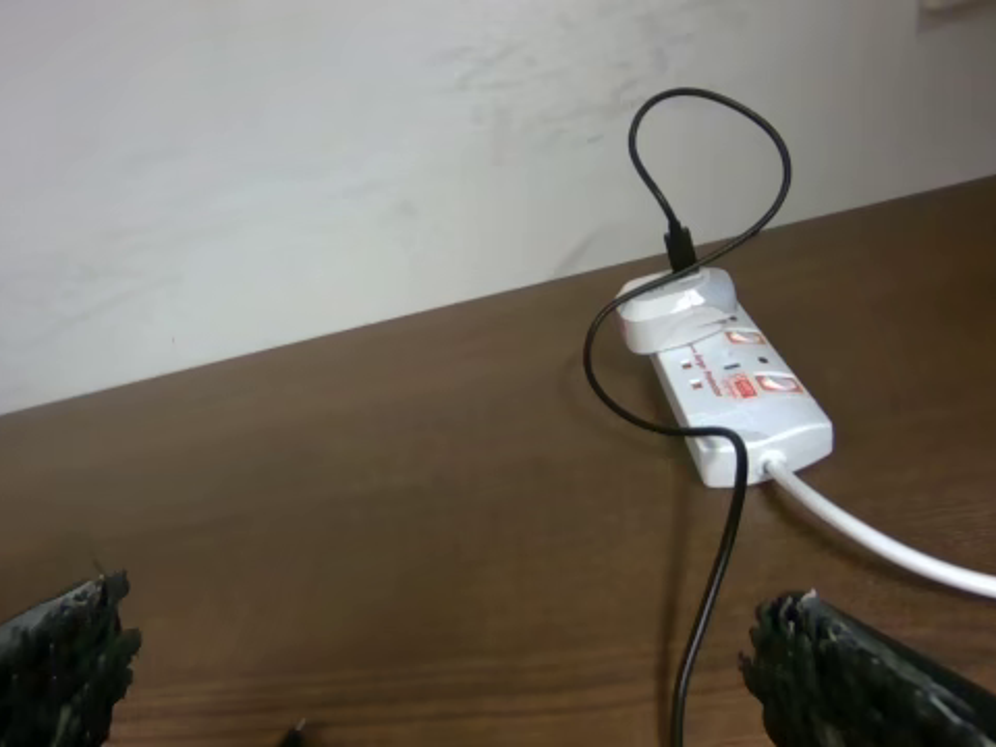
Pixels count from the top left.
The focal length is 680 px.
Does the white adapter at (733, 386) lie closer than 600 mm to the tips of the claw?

yes

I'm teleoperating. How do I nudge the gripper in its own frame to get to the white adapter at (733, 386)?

152 mm right, 87 mm down and 257 mm forward

